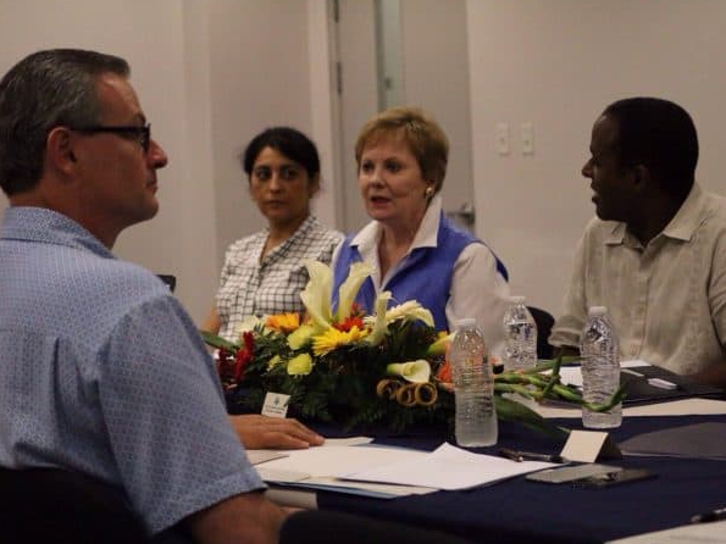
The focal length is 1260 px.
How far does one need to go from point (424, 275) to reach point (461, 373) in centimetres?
110

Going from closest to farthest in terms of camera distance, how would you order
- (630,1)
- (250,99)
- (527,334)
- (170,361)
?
(170,361), (527,334), (630,1), (250,99)

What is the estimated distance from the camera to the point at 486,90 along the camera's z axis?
608 centimetres

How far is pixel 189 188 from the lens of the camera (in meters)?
6.68

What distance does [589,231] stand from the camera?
11.9 ft

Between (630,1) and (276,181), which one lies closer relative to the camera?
(276,181)

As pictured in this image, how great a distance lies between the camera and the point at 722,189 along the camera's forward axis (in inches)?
205

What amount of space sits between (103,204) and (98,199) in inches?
0.4

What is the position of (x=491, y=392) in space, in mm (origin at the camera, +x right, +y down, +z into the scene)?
(233, 219, 2299)

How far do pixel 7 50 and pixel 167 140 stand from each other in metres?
1.01

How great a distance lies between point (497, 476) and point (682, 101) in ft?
12.0

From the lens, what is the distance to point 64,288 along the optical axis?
5.52 ft

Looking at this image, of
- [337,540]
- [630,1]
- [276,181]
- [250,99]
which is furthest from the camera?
[250,99]

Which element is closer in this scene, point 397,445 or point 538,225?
point 397,445

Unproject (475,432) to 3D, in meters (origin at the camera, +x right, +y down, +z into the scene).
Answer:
(0.20, 0.29, 2.30)

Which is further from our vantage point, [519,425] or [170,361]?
[519,425]

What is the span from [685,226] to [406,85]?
3.48 meters

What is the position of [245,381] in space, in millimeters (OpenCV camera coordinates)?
(-252, 235, 2724)

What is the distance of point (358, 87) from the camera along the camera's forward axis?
6.88m

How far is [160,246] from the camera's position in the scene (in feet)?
21.5

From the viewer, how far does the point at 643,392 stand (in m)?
2.76

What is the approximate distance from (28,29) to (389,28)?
6.25ft

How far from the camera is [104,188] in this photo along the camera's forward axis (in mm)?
1886
